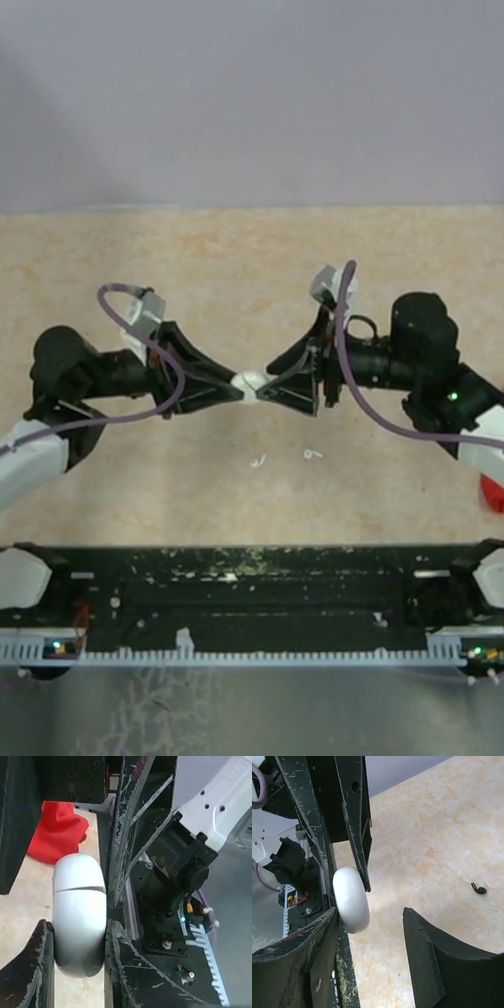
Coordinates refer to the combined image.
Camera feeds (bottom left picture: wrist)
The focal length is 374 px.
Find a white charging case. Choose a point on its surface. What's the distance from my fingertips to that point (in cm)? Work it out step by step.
Where the fingertips would meet: pixel (82, 930), depth ≈ 14.9 cm
White charging case: pixel (79, 903), depth ≈ 13.0 cm
Ahead = object depth − fingertip depth = 13.0 − 14.9 = -1.9 cm
Right of the fingertips ≈ -0.1 cm
Down from the fingertips ≈ -1.2 cm
Straight-line distance = √(ahead² + right² + down²) = √((-1.9)² + (-0.1)² + (-1.2)²) = 2.2 cm
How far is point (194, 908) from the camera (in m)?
0.62
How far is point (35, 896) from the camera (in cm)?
53.6
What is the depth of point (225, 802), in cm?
45.8
